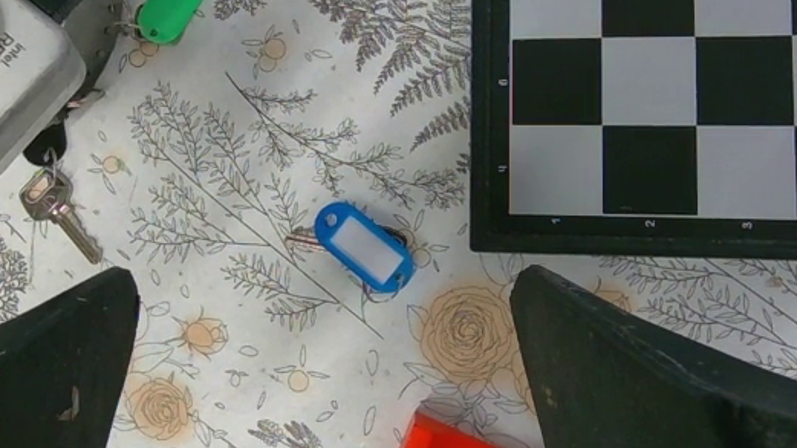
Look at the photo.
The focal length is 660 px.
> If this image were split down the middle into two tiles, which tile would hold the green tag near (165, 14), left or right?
left
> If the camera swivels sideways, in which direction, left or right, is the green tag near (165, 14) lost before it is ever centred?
right
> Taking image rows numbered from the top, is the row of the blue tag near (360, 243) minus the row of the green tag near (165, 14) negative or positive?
positive
